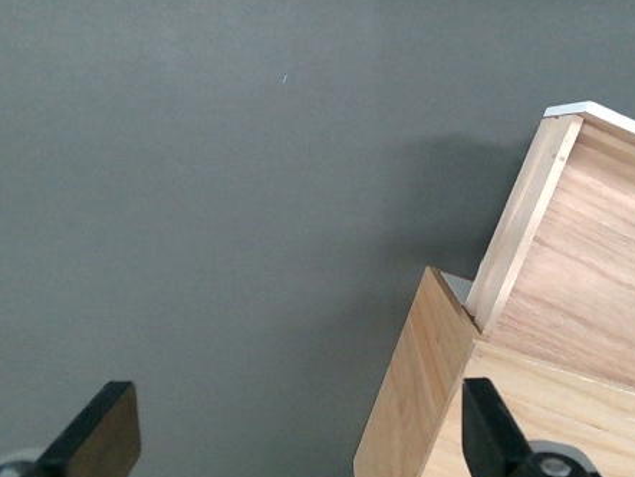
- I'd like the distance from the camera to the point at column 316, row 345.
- I'd say 646 mm.
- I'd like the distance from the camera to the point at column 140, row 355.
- I'd say 655 mm.
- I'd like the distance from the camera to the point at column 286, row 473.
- I'd say 690 mm.
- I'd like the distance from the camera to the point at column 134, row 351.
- I'd say 653 mm.
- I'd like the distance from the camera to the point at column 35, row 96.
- I'd say 583 mm.
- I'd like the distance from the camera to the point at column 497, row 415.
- I'd say 129 mm.
